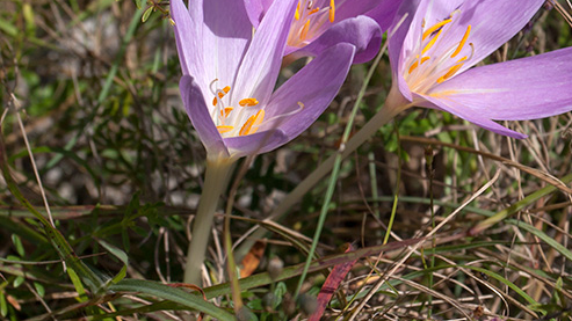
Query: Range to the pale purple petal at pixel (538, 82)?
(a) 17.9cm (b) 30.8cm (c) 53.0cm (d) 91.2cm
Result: (b) 30.8cm
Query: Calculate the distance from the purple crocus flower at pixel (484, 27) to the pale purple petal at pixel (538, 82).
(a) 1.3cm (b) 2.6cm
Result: (b) 2.6cm
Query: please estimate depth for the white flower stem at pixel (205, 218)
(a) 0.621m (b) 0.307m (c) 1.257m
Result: (b) 0.307m
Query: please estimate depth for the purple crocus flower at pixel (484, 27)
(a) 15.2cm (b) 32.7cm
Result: (b) 32.7cm
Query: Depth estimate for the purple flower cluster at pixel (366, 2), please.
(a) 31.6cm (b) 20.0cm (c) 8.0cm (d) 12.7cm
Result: (a) 31.6cm
